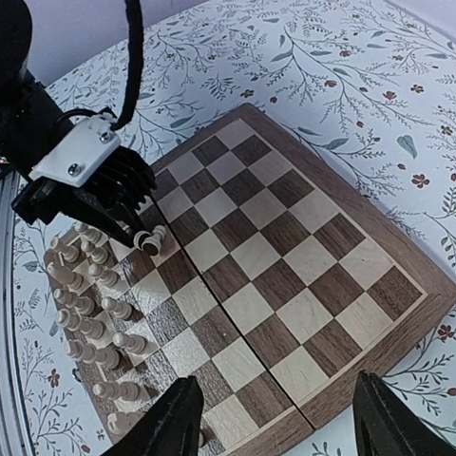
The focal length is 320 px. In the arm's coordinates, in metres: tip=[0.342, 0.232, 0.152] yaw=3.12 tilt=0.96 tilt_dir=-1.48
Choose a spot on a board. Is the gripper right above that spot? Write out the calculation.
Board: at (285, 290)
Spot straight below the gripper: (304, 389)
Offset right in the image ≈ -0.011 m
Offset up in the image ≈ 0.073 m
Image right, in the arm's axes = (cos(yaw), sin(yaw)) = (cos(3.12), sin(3.12)) = (-1.000, 0.022)
Image up, in the arm's axes = (-sin(yaw), cos(yaw)) = (-0.022, -1.000)
Move = offset right · image right + offset up · image up = -0.011 · (-1.000, 0.022) + 0.073 · (-0.022, -1.000) = (0.009, -0.073) m
Goal = tip + move = (0.342, 0.232) + (0.009, -0.073) = (0.351, 0.159) m
Length of the move = √(0.009² + (-0.073)²) = 0.074 m
Lined up (within 0.02 m)? 0.074 ≥ 0.02, so no
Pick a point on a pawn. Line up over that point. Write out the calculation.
Pawn: at (133, 342)
Spot straight below the gripper: (304, 389)
Offset right in the image ≈ -0.127 m
Offset up in the image ≈ 0.032 m
Image right, in the arm's axes = (cos(yaw), sin(yaw)) = (cos(3.12), sin(3.12)) = (-1.000, 0.022)
Image up, in the arm's axes = (-sin(yaw), cos(yaw)) = (-0.022, -1.000)
Move = offset right · image right + offset up · image up = -0.127 · (-1.000, 0.022) + 0.032 · (-0.022, -1.000) = (0.126, -0.035) m
Goal = tip + move = (0.342, 0.232) + (0.126, -0.035) = (0.468, 0.197) m
Length of the move = √(0.126² + (-0.035)²) = 0.131 m
Lined up already (within 0.02 m)? 0.131 ≥ 0.02, so no
